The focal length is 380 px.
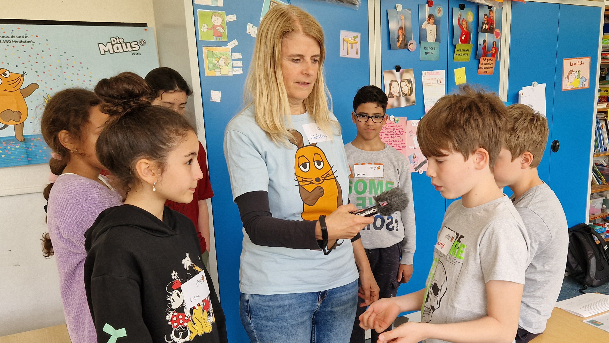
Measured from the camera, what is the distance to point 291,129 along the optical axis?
1149 mm

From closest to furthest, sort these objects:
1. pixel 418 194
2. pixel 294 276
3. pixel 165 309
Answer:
pixel 165 309, pixel 294 276, pixel 418 194

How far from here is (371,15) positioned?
7.61 ft

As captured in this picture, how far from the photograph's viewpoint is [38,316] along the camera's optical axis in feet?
7.45

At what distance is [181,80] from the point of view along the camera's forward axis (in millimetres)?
1780

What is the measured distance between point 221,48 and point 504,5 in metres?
2.16

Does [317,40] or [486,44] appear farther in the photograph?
[486,44]

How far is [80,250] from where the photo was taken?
3.33 feet

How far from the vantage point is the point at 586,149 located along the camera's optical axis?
3.35 m

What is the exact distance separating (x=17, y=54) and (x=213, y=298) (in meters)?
1.87

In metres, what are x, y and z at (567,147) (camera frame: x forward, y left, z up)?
(3.23, -2.26, 0.20)

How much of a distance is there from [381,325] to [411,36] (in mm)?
1978

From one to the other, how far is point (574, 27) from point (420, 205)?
205 centimetres

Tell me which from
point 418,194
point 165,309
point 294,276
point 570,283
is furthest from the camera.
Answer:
point 570,283

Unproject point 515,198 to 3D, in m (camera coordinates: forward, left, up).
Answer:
(1.30, -0.73, -0.09)

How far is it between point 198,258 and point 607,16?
4370 mm

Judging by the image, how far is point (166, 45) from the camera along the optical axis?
7.30ft

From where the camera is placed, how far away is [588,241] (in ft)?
10.5

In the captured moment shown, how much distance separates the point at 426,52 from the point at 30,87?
239 centimetres

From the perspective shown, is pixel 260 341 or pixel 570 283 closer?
pixel 260 341

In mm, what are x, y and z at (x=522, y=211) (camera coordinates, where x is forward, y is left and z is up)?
(1185, -684, -127)

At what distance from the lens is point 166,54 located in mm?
2244

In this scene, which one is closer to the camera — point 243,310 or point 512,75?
point 243,310
